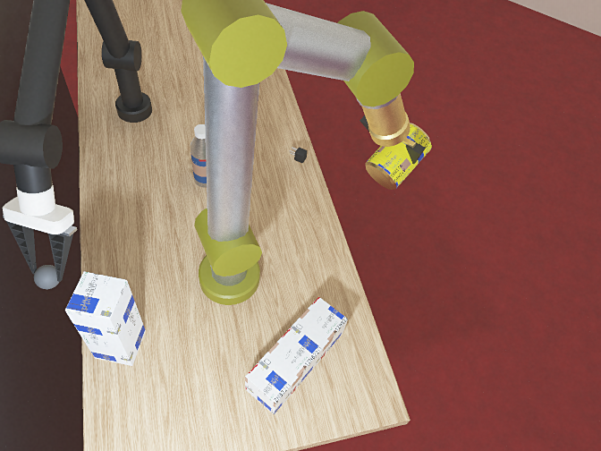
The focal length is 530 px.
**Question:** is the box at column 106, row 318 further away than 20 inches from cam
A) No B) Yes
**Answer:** B

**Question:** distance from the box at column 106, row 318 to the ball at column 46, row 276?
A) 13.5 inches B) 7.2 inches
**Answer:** B

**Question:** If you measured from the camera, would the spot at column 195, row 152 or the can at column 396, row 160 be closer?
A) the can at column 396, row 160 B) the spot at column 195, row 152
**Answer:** A

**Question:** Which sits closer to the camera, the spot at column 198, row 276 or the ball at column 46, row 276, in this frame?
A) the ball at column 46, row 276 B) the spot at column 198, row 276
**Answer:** A

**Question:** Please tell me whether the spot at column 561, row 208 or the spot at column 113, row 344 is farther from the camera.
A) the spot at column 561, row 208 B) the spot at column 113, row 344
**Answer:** A

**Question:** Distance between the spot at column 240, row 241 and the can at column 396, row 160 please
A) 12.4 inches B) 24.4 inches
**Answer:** A

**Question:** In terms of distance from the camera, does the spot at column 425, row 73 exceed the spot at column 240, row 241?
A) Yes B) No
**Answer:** A

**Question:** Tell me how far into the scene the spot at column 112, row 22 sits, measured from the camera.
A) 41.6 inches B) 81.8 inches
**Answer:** A

